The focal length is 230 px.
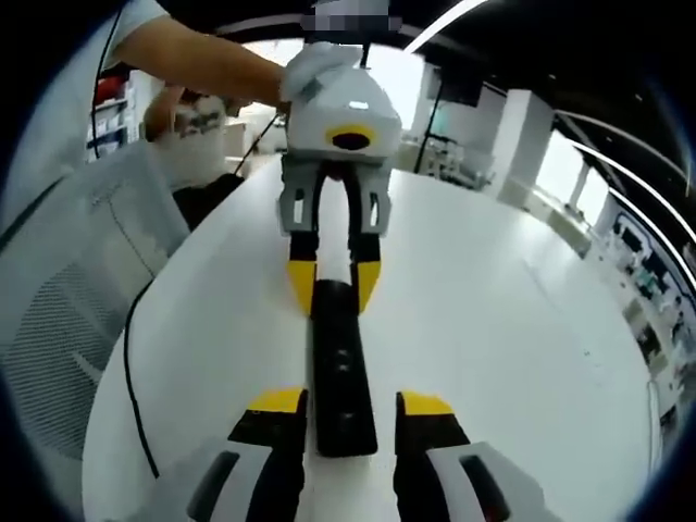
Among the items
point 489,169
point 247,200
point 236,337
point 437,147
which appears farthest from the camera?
point 489,169

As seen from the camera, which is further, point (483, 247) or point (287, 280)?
point (483, 247)

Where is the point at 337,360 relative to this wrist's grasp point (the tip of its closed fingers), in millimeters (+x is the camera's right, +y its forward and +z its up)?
(-20, 29, -2)

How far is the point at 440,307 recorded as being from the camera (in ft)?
0.773

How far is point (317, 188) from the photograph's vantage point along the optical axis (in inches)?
7.04

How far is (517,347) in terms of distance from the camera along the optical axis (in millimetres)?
205

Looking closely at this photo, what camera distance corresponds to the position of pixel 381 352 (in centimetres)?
18.5

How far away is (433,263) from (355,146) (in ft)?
0.685

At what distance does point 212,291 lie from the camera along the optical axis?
0.656 ft

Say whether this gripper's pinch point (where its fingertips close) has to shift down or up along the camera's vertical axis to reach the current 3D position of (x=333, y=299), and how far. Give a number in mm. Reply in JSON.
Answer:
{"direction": "up", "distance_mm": 38}

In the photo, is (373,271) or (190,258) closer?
(373,271)

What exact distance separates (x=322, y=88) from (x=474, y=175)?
3.150 m

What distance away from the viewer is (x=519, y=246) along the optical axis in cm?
42.5

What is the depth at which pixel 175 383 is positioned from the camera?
12.7 centimetres

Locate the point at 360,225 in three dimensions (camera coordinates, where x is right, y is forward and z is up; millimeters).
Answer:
(9, 186, 44)

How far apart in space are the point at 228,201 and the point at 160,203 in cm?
13.9

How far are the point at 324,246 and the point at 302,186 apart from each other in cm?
11.7

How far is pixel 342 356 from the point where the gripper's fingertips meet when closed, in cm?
3.6

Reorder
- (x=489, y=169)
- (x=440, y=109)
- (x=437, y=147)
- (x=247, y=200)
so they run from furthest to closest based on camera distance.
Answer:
1. (x=489, y=169)
2. (x=437, y=147)
3. (x=440, y=109)
4. (x=247, y=200)

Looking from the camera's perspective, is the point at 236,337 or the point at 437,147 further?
the point at 437,147

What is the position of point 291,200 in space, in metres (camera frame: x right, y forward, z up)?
(-0.046, 0.173, 0.063)

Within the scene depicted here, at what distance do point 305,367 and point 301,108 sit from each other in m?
0.177

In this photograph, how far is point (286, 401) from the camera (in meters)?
0.090

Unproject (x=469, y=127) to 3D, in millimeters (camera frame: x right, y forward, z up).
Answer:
(1887, 2682, 2400)

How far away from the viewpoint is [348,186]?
191 millimetres

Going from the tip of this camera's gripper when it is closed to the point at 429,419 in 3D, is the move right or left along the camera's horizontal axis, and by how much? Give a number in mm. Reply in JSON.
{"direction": "right", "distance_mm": 21}
